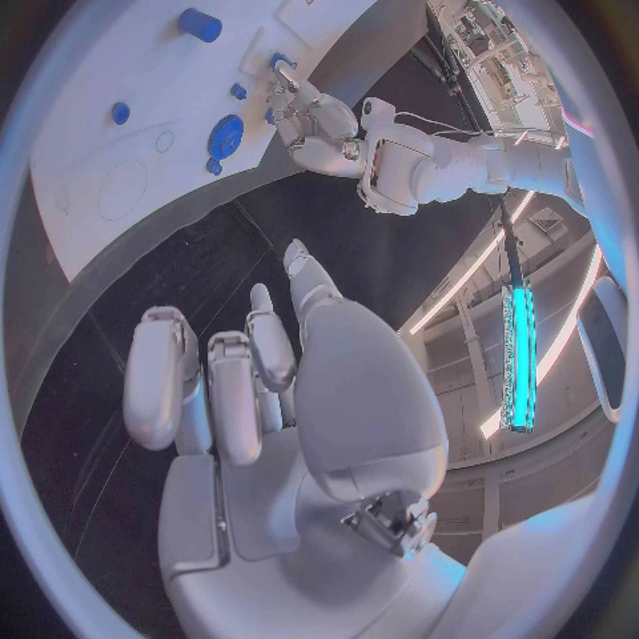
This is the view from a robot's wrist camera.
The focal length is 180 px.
which is nearer, the spot at column 278, row 145 or the spot at column 228, row 264
=> The spot at column 278, row 145
Depth estimate for the spot at column 353, row 213, please.
=> 93.8 centimeters
Quick one: the spot at column 459, row 353 or the spot at column 238, row 156, which is farther out from the camera?
=> The spot at column 459, row 353
